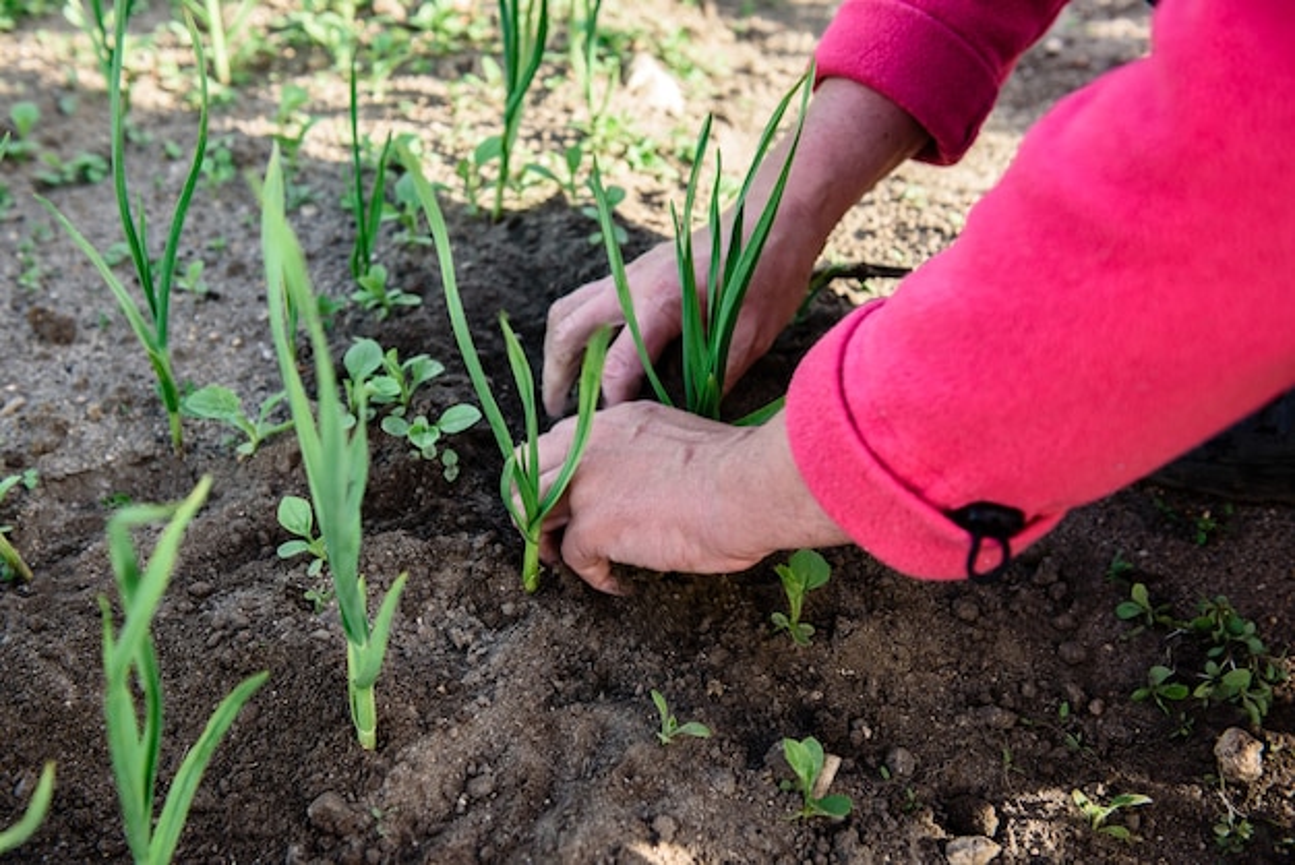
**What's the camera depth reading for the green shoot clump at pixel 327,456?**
659 mm

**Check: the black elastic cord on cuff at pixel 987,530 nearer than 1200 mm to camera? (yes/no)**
Yes

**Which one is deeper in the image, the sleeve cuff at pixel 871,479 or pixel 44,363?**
Pixel 44,363

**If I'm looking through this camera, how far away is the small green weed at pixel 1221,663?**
907 mm

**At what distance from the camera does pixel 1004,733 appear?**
867 mm

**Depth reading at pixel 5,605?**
873 mm

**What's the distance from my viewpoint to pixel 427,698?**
846 mm

